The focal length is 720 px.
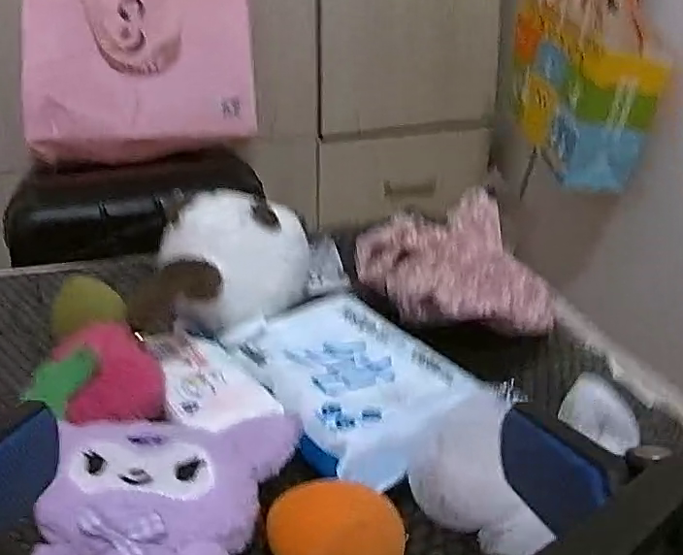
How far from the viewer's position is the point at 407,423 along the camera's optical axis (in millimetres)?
275

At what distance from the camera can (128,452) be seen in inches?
9.15

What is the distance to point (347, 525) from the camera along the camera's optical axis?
0.215 m

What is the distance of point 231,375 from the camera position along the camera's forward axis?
302 millimetres

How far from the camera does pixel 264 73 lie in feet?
3.606

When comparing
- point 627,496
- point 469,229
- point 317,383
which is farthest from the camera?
point 469,229

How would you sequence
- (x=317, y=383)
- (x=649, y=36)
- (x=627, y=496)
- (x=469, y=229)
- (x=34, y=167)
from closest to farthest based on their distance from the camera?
(x=627, y=496) < (x=317, y=383) < (x=469, y=229) < (x=649, y=36) < (x=34, y=167)

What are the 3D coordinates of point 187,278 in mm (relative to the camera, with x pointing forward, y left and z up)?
(292, 62, -1)

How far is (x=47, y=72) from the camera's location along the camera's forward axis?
86.5cm

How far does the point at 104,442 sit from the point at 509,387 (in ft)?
0.616

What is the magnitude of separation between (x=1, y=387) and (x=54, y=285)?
10.6 cm

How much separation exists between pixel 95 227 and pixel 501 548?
763 mm

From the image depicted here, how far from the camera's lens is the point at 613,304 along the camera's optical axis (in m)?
1.048

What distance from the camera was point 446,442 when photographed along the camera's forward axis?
24.7 centimetres

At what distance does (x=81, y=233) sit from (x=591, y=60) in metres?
0.674

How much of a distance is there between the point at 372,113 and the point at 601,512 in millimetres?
1161

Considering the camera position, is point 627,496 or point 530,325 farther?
point 530,325

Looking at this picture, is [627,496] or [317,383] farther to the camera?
[317,383]

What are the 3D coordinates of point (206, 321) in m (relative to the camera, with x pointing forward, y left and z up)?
(0.329, 0.062, -0.020)

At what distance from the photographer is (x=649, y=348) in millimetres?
972

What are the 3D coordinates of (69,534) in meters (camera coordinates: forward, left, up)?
(0.207, 0.084, -0.082)

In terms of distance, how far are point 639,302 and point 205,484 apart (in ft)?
2.928

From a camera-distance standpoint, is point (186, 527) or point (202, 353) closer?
point (186, 527)
